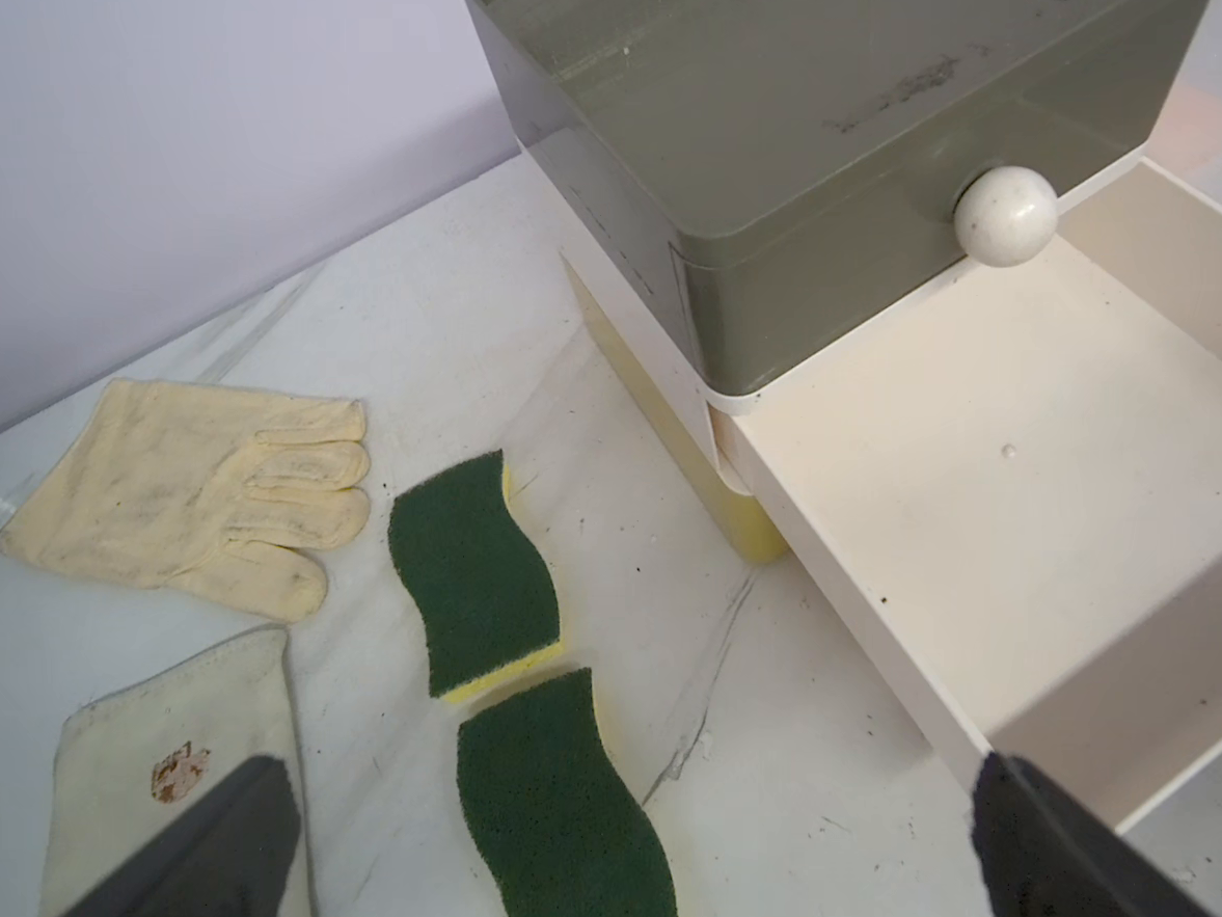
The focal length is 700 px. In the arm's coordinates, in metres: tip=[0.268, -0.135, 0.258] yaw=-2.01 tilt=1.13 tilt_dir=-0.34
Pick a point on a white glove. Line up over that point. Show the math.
White glove: at (171, 717)
Where the gripper would land: (760, 906)
Gap right in the picture: about -0.303 m
Gap up in the picture: about 0.081 m
Picture right, in the arm's axes = (cos(yaw), sin(yaw)) = (cos(-2.01), sin(-2.01)) = (-0.425, -0.905)
Picture up, in the arm's axes = (-sin(yaw), cos(yaw)) = (0.905, -0.425)
Move = gap right * picture right + gap up * picture up = -0.303 * (-0.425, -0.905) + 0.081 * (0.905, -0.425) = (0.202, 0.240) m
New position = tip + move = (0.268, -0.135) + (0.202, 0.240) = (0.470, 0.105) m
Distance to move = sqrt(0.202^2 + 0.240^2) = 0.314 m
Lined up already (within 0.02 m)? 0.314 >= 0.02, so no
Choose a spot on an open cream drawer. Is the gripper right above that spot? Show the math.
Open cream drawer: at (1062, 476)
Where the gripper would land: (760, 906)
Gap right in the picture: about 0.135 m
Gap up in the picture: about 0.126 m
Picture right, in the arm's axes = (cos(yaw), sin(yaw)) = (cos(-2.01), sin(-2.01)) = (-0.425, -0.905)
Picture up, in the arm's axes = (-sin(yaw), cos(yaw)) = (0.905, -0.425)
Move = gap right * picture right + gap up * picture up = 0.135 * (-0.425, -0.905) + 0.126 * (0.905, -0.425) = (0.057, -0.176) m
New position = tip + move = (0.268, -0.135) + (0.057, -0.176) = (0.325, -0.311) m
Distance to move = sqrt(0.057^2 + (-0.176)^2) = 0.185 m
Lined up (within 0.02 m)? 0.185 >= 0.02, so no
